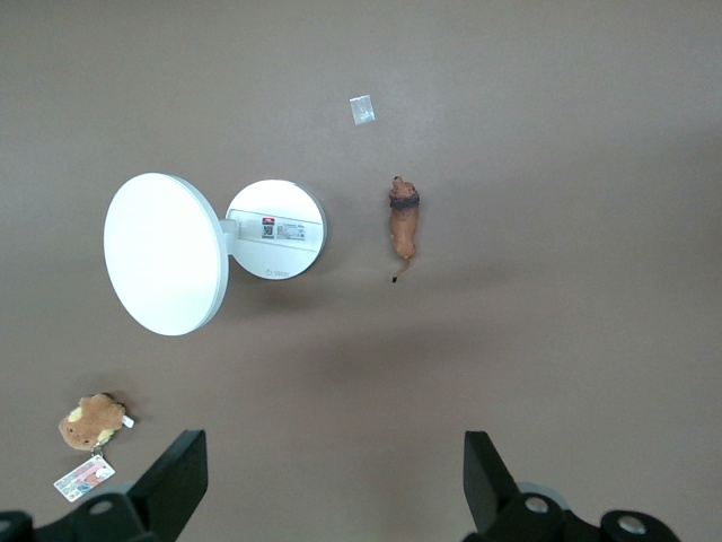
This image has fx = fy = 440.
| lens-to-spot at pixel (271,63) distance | 510 millimetres |
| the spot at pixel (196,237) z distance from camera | 297 millimetres |
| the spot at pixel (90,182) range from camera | 542 millimetres |
